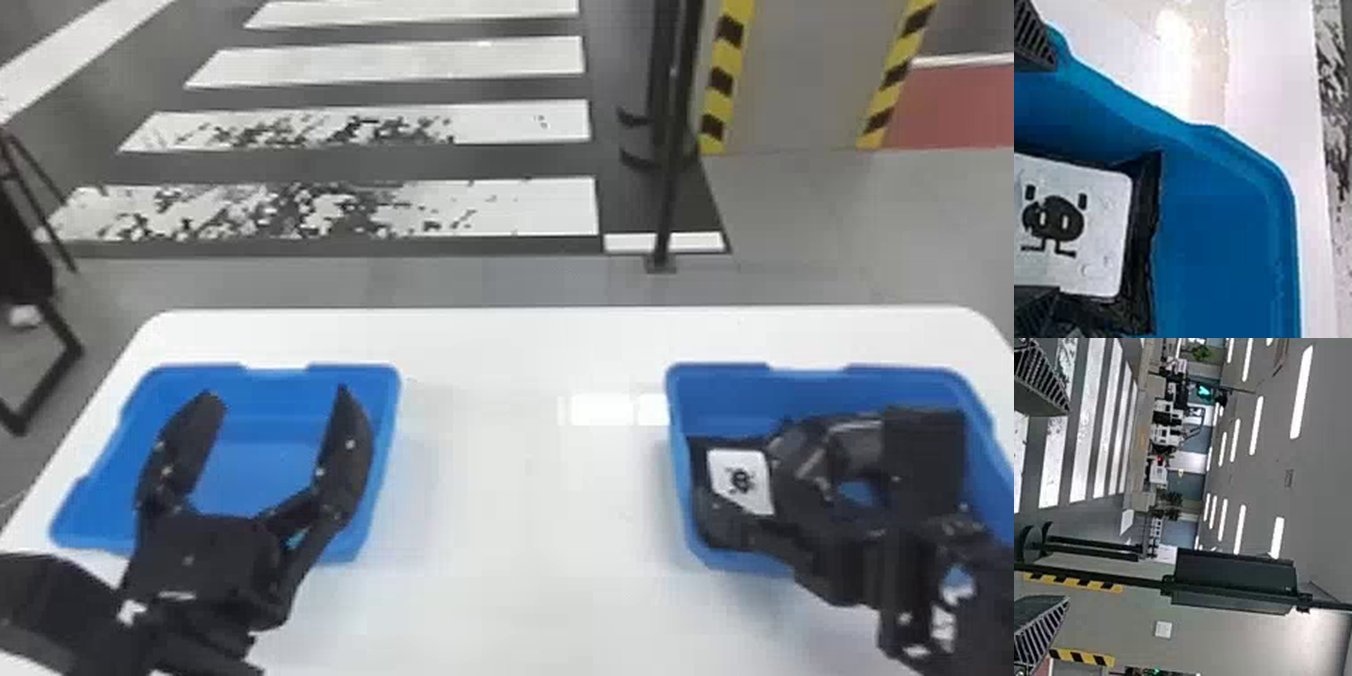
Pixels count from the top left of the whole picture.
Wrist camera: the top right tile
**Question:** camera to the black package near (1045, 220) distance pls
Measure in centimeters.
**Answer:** Approximately 19.6 cm.

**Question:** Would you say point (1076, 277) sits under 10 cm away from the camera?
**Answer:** No.

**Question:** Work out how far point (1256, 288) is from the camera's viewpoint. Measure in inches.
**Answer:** Depth: 10.5 in.

